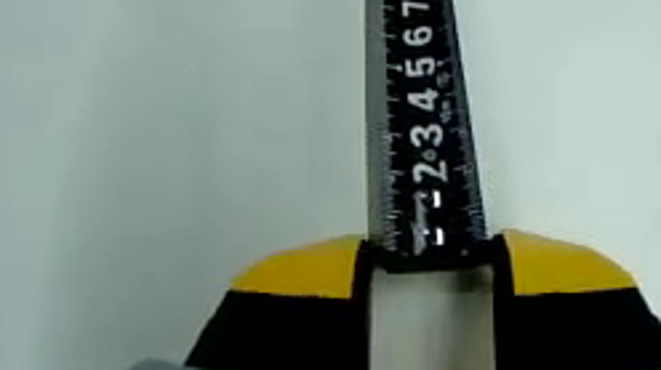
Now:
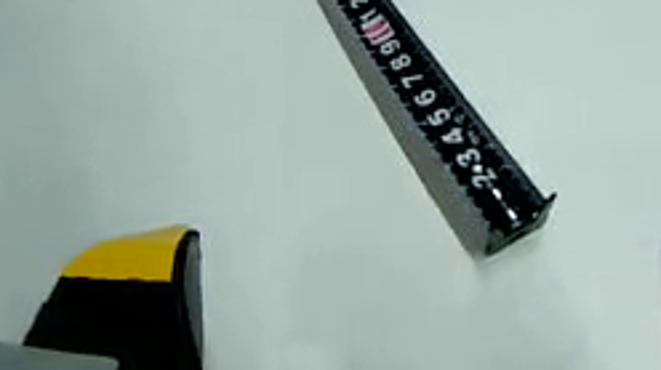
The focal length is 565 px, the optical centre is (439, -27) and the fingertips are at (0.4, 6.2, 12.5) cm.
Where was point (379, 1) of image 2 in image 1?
out of view
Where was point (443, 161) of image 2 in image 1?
[392, 127]
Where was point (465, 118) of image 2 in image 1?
[448, 80]
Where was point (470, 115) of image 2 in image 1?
[455, 79]
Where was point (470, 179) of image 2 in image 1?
[412, 165]
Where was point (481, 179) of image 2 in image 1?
[425, 170]
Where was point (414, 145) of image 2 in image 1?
[377, 91]
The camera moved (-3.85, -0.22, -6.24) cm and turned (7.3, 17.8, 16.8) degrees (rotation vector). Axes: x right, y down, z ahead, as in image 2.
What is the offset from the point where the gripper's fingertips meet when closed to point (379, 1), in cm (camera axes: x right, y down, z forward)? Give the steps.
Match in image 1: out of view, so can't triangulate
Estimated depth ≈ 24.3 cm
Right of the camera = (x − centre x) × depth ÷ focal length = (379 − 439) × 24.3 ÷ 565 = -2.6 cm
Down from the camera = (y − centre y) × depth ÷ focal length = (1 − (-27)) × 24.3 ÷ 565 = 1.2 cm
From the fingertips = (right, down, depth) − fingertips = (-2.6, 1.2, 24.3) − (0.4, 6.2, 12.5) = (-3.0, -5.0, 11.8) cm
Would the fingertips close on that exact spot? no
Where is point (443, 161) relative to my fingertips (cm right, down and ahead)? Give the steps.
Match in image 1: (392, 127)
Lens distortion: small
With the camera's turn undone = (392, 127) rotated by (-7.3, -17.8, -16.8) degrees = (266, 256)
Disparity in x = 266 − 443 = -177 px
Pixels from centre = 266 − 439 = -173 px
Depth = (focal length × move right − pixels from centre × move ahead) ÷ disparity = (565 × (-3.85) − (-173) × (-6.24)) ÷ (-177) = (-2175.25 − 1079.52) ÷ (-177) = -3254.77 ÷ (-177) = 18.4 cm
Right of the camera ≈ 0.2 cm
Down from the camera ≈ 6.3 cm
From the fingertips = (right, down, depth) − fingertips = (0.2, 6.3, 18.4) − (0.4, 6.2, 12.5) = (-0.2, 0.1, 5.9) cm
Would the fingertips close on that exact spot? no
